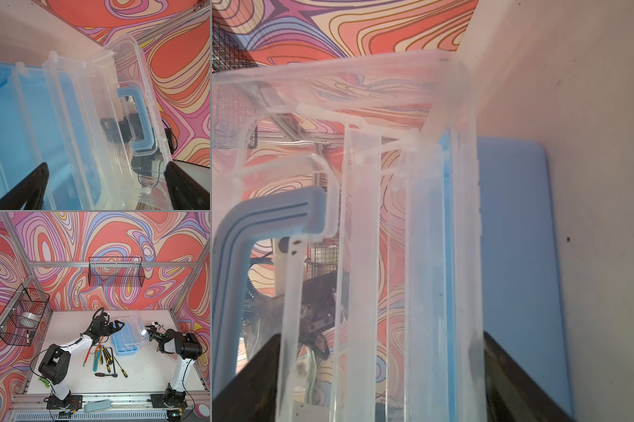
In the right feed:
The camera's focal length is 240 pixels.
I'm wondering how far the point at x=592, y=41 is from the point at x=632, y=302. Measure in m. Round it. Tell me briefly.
approx 0.13 m

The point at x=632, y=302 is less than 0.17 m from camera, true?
yes

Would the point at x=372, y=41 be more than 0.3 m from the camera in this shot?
yes

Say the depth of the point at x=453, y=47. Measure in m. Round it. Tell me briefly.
It's roughly 0.46 m from the lens.

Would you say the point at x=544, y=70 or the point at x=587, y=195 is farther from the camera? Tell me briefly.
The point at x=544, y=70, I'd say.

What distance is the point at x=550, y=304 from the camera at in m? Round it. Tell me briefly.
Close to 0.17 m.

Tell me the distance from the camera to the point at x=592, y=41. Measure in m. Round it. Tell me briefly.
Roughly 0.16 m.

